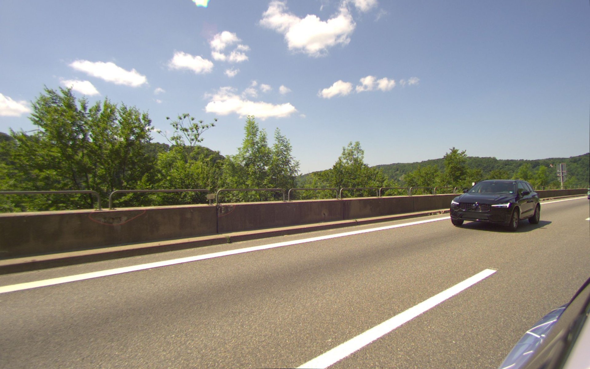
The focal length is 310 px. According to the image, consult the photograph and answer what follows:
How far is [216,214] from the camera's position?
311 inches

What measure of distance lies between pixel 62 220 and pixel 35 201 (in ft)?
25.8

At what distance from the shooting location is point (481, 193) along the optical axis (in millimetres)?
10279

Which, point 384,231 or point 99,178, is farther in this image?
point 99,178

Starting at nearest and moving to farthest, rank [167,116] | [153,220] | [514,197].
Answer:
[153,220]
[514,197]
[167,116]

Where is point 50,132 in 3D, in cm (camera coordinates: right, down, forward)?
(-833, -160, 1056)

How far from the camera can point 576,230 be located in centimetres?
962

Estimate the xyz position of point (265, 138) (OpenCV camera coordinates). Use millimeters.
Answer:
(-1419, -2268, 16953)

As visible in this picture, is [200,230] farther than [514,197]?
No

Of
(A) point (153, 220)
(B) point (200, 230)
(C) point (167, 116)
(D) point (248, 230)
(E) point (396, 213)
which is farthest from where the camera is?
(C) point (167, 116)

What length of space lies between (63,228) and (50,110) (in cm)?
706

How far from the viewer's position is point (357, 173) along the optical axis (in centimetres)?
2231

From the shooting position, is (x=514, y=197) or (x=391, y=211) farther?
(x=391, y=211)

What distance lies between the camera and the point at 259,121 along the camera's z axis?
16127 mm

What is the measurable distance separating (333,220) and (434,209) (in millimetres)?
7013

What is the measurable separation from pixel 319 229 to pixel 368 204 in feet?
11.4

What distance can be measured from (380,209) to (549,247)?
5.95 m

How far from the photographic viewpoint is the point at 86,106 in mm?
12607

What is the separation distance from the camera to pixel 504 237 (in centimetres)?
837

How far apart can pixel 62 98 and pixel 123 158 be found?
3132mm

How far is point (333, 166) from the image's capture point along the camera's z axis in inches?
878

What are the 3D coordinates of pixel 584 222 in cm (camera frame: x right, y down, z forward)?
(1096, 150, 1138)

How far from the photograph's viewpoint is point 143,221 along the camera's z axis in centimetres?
675
